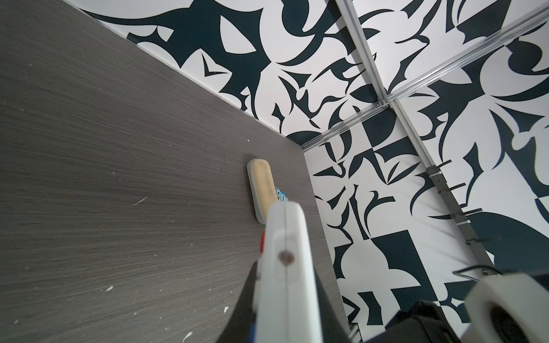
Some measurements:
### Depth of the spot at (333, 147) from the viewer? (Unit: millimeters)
948 mm

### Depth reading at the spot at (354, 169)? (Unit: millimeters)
861 mm

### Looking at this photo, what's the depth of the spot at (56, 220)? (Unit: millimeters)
240 mm

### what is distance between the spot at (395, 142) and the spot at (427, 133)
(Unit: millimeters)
105 mm

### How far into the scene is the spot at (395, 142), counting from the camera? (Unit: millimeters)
785 mm

